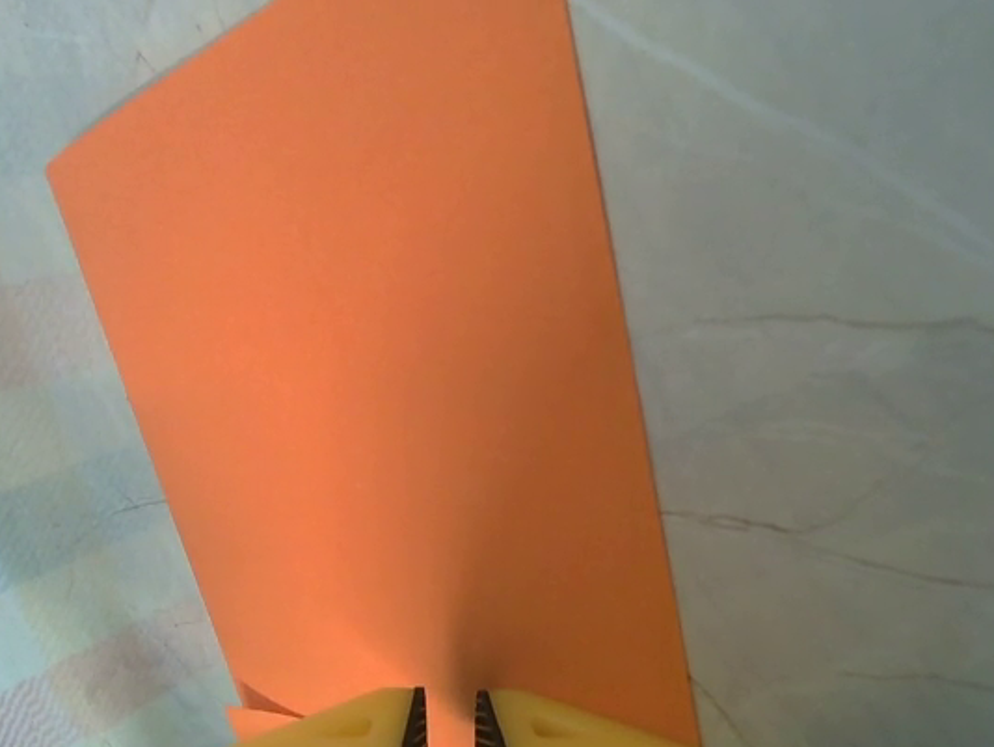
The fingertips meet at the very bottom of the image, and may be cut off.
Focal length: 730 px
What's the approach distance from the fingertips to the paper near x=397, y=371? 0.4 in.
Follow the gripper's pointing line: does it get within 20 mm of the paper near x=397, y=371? No.
